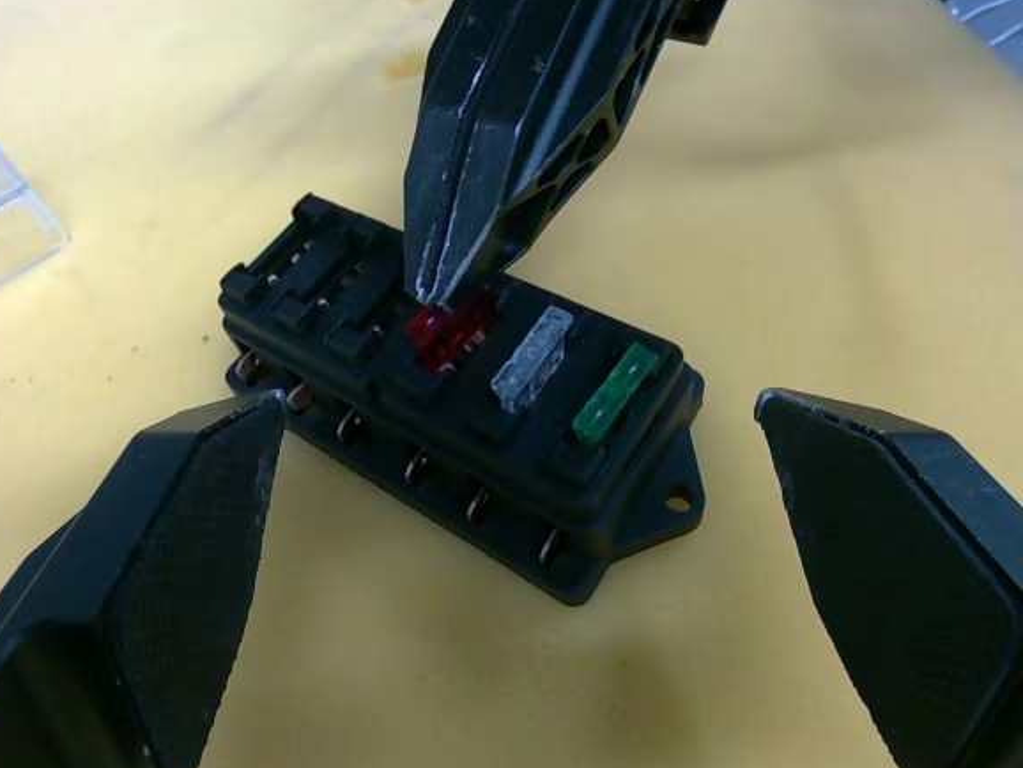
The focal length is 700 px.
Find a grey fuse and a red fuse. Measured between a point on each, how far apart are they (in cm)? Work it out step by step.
Grey fuse: pixel (533, 356), depth ~ 11.9 cm
Red fuse: pixel (439, 331), depth ~ 12.5 cm
Offset across the image ~ 1.7 cm
Depth offset = 12.5 - 11.9 = 0.6 cm
Distance = sqrt(offset across the image**2 + depth offset**2) = sqrt(1.7**2 + 0.6**2) = 1.8 cm
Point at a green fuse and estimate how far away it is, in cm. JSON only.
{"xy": [615, 395], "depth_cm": 11.6}
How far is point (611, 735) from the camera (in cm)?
11.2
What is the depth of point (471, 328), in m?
0.13
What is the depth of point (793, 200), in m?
0.18
